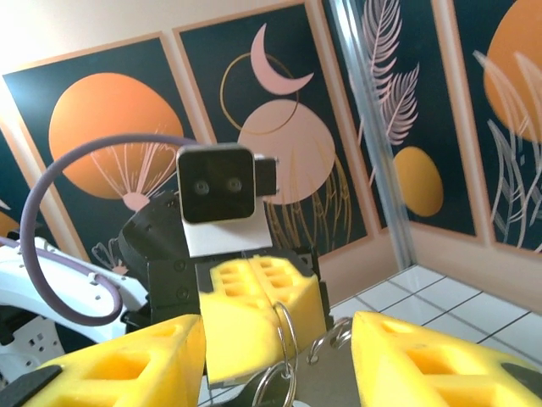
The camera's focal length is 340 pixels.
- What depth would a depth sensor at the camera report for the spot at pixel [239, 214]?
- 19.2 cm
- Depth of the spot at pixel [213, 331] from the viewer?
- 12.1 cm
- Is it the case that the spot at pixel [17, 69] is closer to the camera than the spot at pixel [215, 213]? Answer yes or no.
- No
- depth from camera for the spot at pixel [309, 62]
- 80.9 cm
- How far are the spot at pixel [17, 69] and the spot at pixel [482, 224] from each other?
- 96.8 cm
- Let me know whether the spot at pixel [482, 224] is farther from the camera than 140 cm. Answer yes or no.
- No
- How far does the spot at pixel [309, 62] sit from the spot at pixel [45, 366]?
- 84.8 cm
